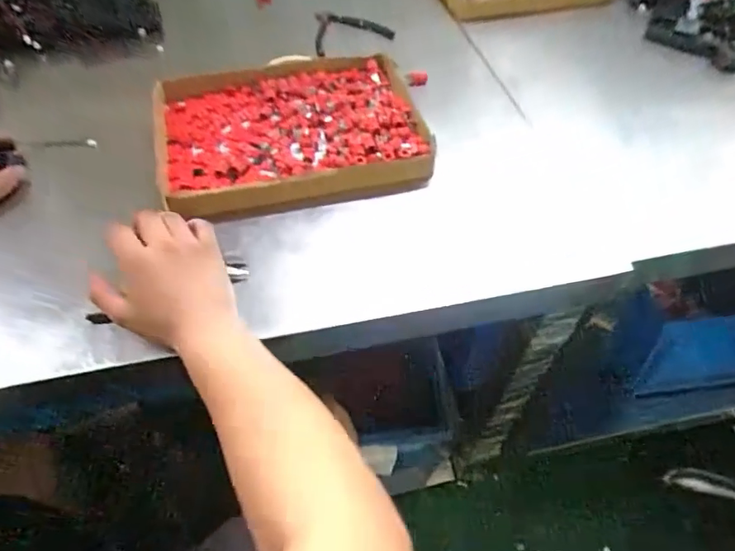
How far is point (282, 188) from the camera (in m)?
0.64
